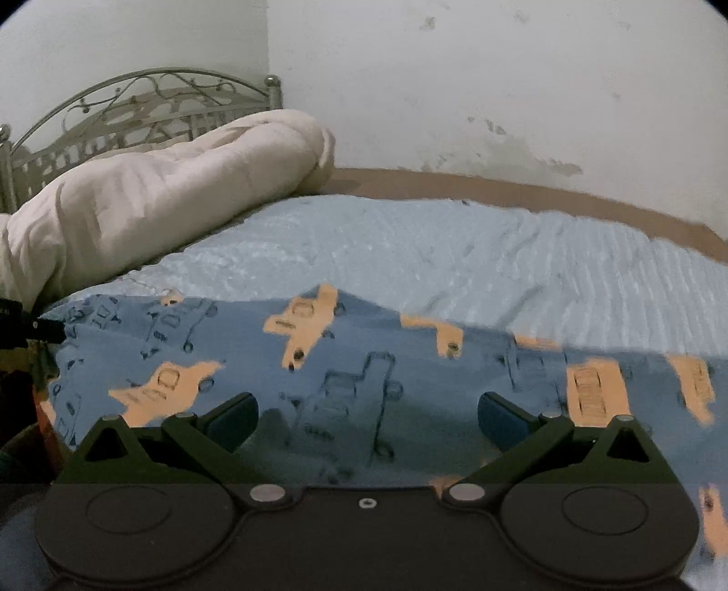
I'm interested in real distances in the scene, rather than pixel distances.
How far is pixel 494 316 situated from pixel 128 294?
417 mm

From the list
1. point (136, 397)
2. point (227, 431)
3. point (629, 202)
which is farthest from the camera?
point (629, 202)

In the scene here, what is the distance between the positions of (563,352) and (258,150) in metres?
0.71

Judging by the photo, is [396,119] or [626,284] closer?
[626,284]

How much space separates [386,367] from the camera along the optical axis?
0.20m

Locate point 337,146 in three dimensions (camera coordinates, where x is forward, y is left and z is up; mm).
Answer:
(1636, 171, 878)

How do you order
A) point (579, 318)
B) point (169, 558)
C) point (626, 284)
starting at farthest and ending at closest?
point (626, 284), point (579, 318), point (169, 558)

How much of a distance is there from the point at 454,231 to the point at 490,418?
15.06 inches

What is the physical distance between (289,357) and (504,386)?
132 millimetres

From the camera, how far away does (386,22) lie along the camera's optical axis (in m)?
1.14

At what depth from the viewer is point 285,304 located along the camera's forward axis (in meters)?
0.27

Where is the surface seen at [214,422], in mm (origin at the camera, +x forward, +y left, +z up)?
(96, 50, -35)

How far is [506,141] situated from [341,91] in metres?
0.87

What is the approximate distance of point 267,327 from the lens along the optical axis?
0.788 feet

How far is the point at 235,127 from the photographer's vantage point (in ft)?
2.83

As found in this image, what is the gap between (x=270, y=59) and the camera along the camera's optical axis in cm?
154.1

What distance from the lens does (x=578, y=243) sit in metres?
0.39

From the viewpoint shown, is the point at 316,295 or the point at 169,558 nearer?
the point at 169,558

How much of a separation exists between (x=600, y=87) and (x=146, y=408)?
1.52 metres

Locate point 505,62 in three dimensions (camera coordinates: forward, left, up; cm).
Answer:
(100.3, -54.6, 100.5)

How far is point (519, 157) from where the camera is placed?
119.1 cm

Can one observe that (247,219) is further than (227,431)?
Yes

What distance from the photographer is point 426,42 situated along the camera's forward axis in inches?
43.94
